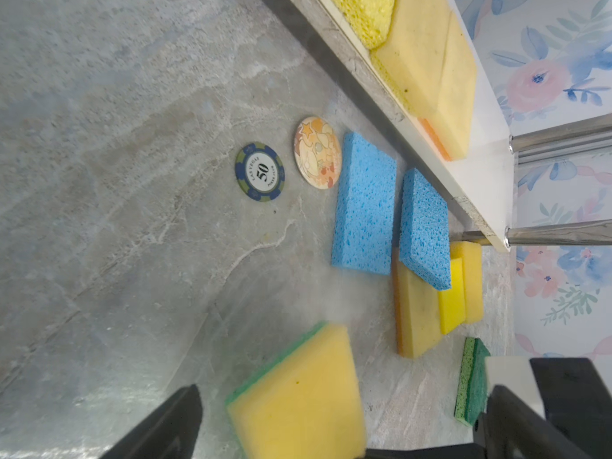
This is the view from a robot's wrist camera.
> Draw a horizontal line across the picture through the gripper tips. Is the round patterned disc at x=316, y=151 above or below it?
above
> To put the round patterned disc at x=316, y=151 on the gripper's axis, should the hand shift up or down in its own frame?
up
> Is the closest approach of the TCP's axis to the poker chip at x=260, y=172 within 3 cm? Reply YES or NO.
NO
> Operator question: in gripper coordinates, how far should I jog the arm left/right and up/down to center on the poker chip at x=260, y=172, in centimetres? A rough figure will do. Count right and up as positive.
[-6, 3]
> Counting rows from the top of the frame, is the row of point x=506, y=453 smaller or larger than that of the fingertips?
larger
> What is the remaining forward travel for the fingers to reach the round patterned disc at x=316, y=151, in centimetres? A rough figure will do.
19
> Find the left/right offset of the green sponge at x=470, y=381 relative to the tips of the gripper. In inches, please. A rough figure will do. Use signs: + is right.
8
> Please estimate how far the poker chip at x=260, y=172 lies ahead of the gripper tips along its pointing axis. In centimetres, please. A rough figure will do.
15
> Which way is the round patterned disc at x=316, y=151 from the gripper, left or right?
left
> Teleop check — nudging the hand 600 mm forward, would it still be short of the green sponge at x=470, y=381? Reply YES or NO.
NO
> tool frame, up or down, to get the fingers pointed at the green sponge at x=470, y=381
down
